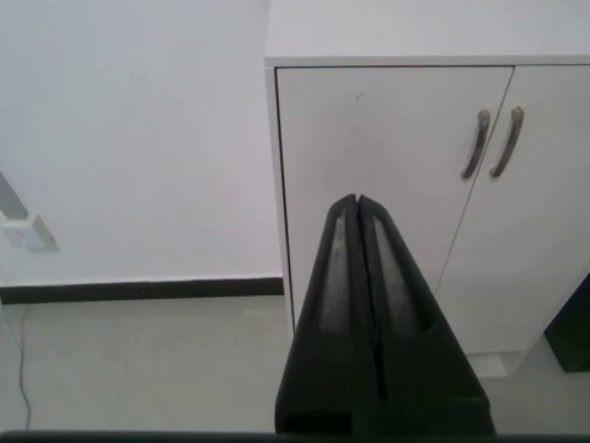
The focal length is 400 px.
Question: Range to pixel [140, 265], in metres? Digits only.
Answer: 0.988

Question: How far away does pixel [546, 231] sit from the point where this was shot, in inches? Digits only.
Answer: 21.7

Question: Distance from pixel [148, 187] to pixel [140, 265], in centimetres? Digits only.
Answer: 24.7

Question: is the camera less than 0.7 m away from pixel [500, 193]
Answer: Yes

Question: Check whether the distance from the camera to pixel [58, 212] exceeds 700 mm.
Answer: Yes

